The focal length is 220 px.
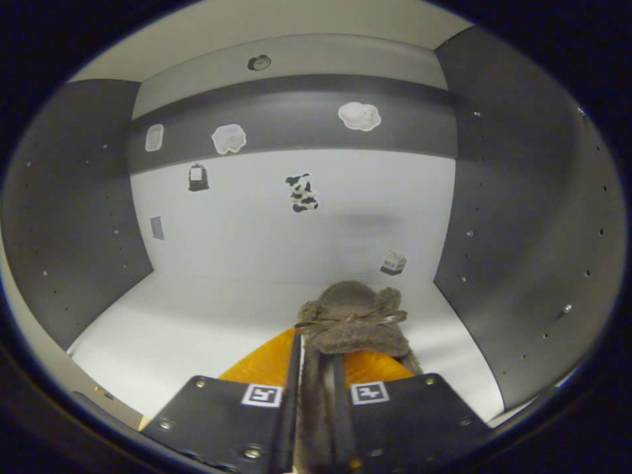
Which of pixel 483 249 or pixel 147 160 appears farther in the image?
pixel 147 160

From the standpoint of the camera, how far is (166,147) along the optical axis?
220 mm

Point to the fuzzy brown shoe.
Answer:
[352,322]

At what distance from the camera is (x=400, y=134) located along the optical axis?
0.693 feet

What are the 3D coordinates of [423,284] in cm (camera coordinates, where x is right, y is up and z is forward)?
(16.5, -8.1, 28.7)

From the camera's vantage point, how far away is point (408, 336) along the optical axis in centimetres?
18.9

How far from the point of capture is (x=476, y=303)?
0.577ft

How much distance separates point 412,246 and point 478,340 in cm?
16.9

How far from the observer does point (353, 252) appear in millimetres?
279

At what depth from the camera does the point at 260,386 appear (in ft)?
0.207

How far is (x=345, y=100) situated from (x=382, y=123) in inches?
2.07

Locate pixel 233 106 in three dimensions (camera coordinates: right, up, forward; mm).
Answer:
(-101, 185, 201)

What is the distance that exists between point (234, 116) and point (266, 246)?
0.655 ft

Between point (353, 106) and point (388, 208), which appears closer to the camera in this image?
point (353, 106)

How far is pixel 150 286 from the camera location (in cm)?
26.6

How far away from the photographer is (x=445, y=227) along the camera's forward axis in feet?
0.840

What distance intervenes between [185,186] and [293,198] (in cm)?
15.6

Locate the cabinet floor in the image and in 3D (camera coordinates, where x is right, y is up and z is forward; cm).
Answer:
(187, 329), at (-15.2, -12.4, 19.6)

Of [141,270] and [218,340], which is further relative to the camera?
[141,270]
